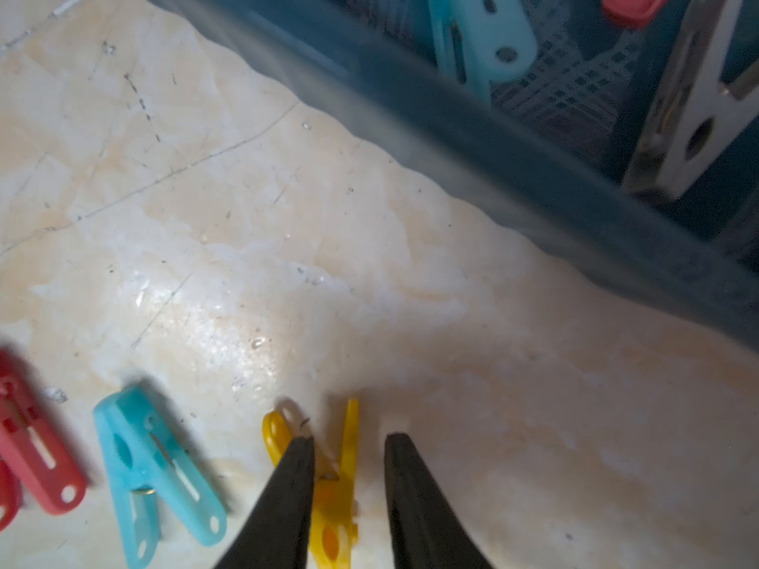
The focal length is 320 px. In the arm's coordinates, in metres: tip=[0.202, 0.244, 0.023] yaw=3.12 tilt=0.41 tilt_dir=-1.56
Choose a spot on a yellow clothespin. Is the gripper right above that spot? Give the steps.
Yellow clothespin: at (335, 532)
Going straight down, the gripper lands at: (346, 438)
Offset right in the image ≈ -0.003 m
Offset up in the image ≈ -0.024 m
Image right, in the arm's axes = (cos(yaw), sin(yaw)) = (cos(3.12), sin(3.12)) = (-1.000, 0.022)
Image up, in the arm's axes = (-sin(yaw), cos(yaw)) = (-0.022, -1.000)
Move = offset right × image right + offset up × image up = -0.003 × (-1.000, 0.022) + (-0.024) × (-0.022, -1.000) = (0.004, 0.024) m
Goal = tip + move = (0.202, 0.244) + (0.004, 0.024) = (0.206, 0.268) m
Distance to move = √(0.004² + 0.024²) = 0.024 m
Lined up (within 0.02 m)? 0.024 ≥ 0.02, so no
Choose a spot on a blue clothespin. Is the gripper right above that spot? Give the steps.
Blue clothespin: at (148, 465)
Going straight down, the gripper lands at: (346, 438)
Offset right in the image ≈ -0.063 m
Offset up in the image ≈ -0.004 m
Image right, in the arm's axes = (cos(yaw), sin(yaw)) = (cos(3.12), sin(3.12)) = (-1.000, 0.022)
Image up, in the arm's axes = (-sin(yaw), cos(yaw)) = (-0.022, -1.000)
Move = offset right × image right + offset up × image up = -0.063 × (-1.000, 0.022) + (-0.004) × (-0.022, -1.000) = (0.063, 0.003) m
Goal = tip + move = (0.202, 0.244) + (0.063, 0.003) = (0.265, 0.247) m
Distance to move = √(0.063² + 0.003²) = 0.063 m
Lined up (within 0.02 m)? 0.063 ≥ 0.02, so no
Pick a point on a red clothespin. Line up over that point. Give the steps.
Red clothespin: at (3, 433)
Going straight down, the gripper lands at: (346, 438)
Offset right in the image ≈ -0.107 m
Offset up in the image ≈ 0.005 m
Image right, in the arm's axes = (cos(yaw), sin(yaw)) = (cos(3.12), sin(3.12)) = (-1.000, 0.022)
Image up, in the arm's axes = (-sin(yaw), cos(yaw)) = (-0.022, -1.000)
Move = offset right × image right + offset up × image up = -0.107 × (-1.000, 0.022) + 0.005 × (-0.022, -1.000) = (0.107, -0.007) m
Goal = tip + move = (0.202, 0.244) + (0.107, -0.007) = (0.309, 0.237) m
Distance to move = √(0.107² + (-0.007)²) = 0.107 m
Already lined up (within 0.02 m)? 0.107 ≥ 0.02, so no
